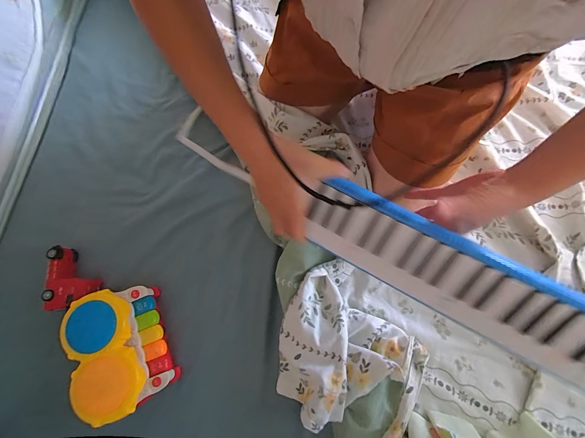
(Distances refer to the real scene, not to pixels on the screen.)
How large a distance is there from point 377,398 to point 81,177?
73.5cm

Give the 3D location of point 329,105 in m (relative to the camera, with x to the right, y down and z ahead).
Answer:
(0.073, -0.227, 0.573)

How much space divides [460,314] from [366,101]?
0.512 meters

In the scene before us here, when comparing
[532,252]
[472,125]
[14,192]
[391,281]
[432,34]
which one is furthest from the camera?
[14,192]

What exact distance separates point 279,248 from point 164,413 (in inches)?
13.84

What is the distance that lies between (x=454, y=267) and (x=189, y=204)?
50.0 centimetres

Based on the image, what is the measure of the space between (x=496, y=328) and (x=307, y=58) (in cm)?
49.9

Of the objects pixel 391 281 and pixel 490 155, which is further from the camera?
pixel 490 155

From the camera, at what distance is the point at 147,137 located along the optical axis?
657mm

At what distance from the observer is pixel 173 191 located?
24.19 inches

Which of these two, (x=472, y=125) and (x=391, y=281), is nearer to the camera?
(x=391, y=281)

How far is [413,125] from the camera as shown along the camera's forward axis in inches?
17.03

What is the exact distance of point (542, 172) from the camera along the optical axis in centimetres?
31.2

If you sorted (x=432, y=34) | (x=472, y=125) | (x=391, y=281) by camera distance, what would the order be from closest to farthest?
(x=432, y=34)
(x=391, y=281)
(x=472, y=125)

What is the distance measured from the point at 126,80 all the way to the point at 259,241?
533mm

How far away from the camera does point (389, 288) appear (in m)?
0.543

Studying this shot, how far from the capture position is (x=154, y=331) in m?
0.508

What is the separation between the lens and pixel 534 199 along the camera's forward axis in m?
0.317

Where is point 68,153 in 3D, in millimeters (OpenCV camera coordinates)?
(-512, -150, 656)

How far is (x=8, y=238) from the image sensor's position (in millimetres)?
614

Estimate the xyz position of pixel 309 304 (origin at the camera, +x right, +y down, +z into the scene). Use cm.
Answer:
(3.0, 14.8, 49.2)

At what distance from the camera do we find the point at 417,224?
13.56 inches

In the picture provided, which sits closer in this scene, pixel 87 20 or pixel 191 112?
pixel 191 112
